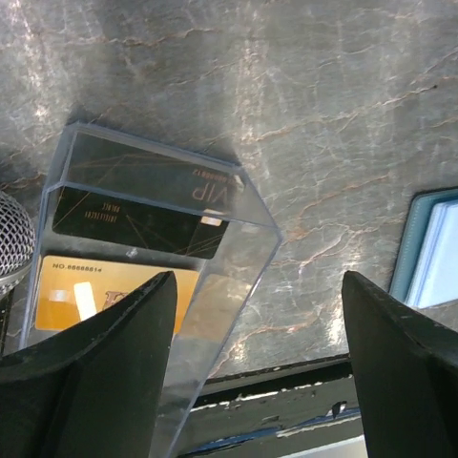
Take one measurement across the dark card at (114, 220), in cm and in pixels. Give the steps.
True span: about 8.4 cm
Edges: (56, 209), (219, 241)
Span in pixels = sqrt((219 - 56)^2 + (241 - 209)^2) = 166 px
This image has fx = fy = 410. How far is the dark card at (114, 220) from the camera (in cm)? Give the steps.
Distance from the camera = focal length * true span / span in pixels = 410 * 8.4 / 166 = 20.7 cm
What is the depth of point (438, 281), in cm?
31.1
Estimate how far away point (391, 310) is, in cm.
10.6
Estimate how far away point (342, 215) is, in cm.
26.5
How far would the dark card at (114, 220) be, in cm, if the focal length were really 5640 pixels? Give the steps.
Distance from the camera = focal length * true span / span in pixels = 5640 * 8.4 / 166 = 285.4 cm
